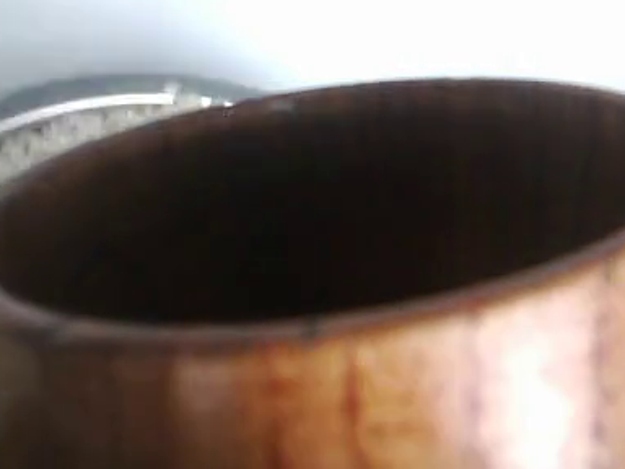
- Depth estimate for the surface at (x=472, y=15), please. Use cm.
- Roughly 33.3 cm
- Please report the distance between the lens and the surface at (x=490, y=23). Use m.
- Roughly 0.338 m
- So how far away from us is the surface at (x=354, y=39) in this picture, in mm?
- Roughly 300 mm
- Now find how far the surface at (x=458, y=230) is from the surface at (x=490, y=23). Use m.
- Roughly 0.242 m
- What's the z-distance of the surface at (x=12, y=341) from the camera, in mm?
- Roughly 65 mm
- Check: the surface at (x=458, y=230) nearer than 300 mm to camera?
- Yes
